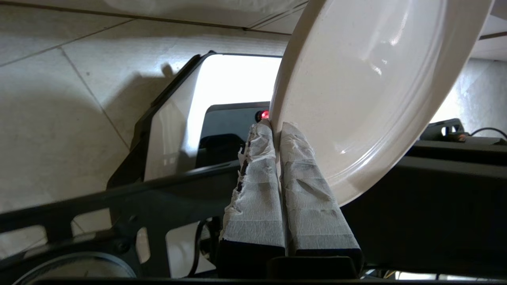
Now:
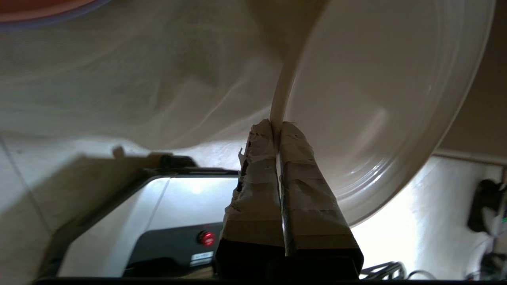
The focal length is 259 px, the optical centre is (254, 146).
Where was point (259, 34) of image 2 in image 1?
out of view
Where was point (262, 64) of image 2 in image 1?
out of view
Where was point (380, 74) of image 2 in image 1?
out of view
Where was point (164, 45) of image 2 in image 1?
out of view
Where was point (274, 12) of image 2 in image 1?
out of view
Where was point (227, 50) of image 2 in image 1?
out of view
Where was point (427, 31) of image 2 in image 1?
out of view
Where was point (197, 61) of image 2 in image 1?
out of view
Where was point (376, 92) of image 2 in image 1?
out of view
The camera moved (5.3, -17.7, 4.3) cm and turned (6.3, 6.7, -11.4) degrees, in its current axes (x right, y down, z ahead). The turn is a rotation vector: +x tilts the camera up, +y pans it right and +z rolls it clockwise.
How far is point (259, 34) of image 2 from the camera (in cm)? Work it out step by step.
Match in image 1: out of view, so can't triangulate
Depth by eye: about 19.7 cm
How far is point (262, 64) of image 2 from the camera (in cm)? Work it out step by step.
Match in image 1: out of view, so can't triangulate
Depth by eye: about 20.6 cm
